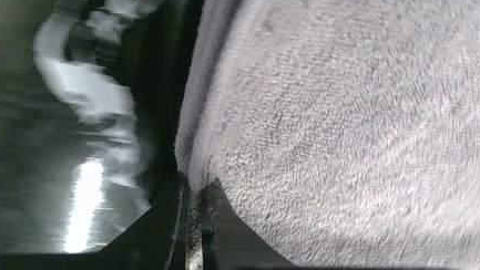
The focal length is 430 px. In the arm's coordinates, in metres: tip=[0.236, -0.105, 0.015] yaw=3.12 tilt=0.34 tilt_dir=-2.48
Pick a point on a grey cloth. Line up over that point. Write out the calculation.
Grey cloth: pixel (370, 117)
Spot straight below the gripper: (192, 173)
Offset right in the picture ≈ 0.065 m
Offset up in the picture ≈ 0.017 m
Picture right, in the arm's axes = (cos(yaw), sin(yaw)) = (cos(3.12), sin(3.12)) = (-1.000, 0.022)
Picture up, in the arm's axes = (-sin(yaw), cos(yaw)) = (-0.022, -1.000)
Move = offset right × picture right + offset up × picture up = 0.065 × (-1.000, 0.022) + 0.017 × (-0.022, -1.000) = (-0.065, -0.016) m
Goal = tip + move = (0.236, -0.105) + (-0.065, -0.016) = (0.171, -0.121) m
Distance to move = √((-0.065)² + (-0.016)²) = 0.067 m
Lined up before moving (within 0.02 m)? 0.067 ≥ 0.02, so no
